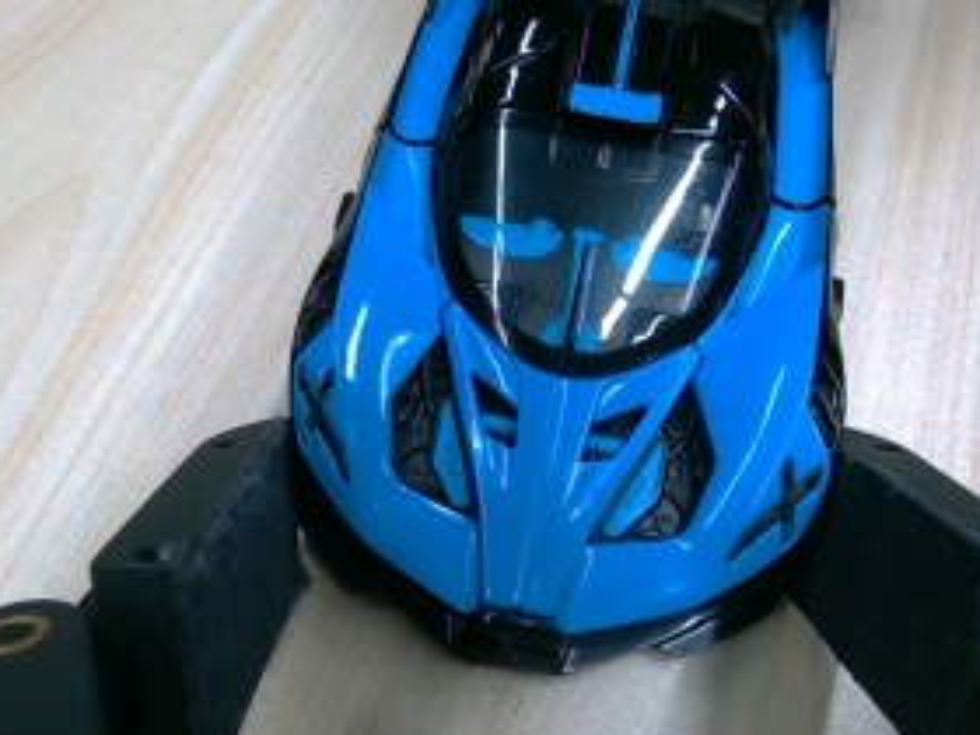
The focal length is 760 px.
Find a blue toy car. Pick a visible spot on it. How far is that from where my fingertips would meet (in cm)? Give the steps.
Where the fingertips would meet: pixel (540, 470), depth ≈ 11.4 cm
Blue toy car: pixel (565, 355), depth ≈ 8.2 cm
Ahead = object depth - fingertip depth = 8.2 - 11.4 = -3.2 cm
Right of the fingertips ≈ 0.0 cm
Down from the fingertips ≈ -1.4 cm
Total distance = sqrt(ahead^2 + right^2 + down^2) = sqrt((-3.2)^2 + 0.0^2 + (-1.4)^2) = 3.5 cm
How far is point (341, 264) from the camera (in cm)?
8.7
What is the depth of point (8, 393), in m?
0.117
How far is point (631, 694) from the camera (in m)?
0.099
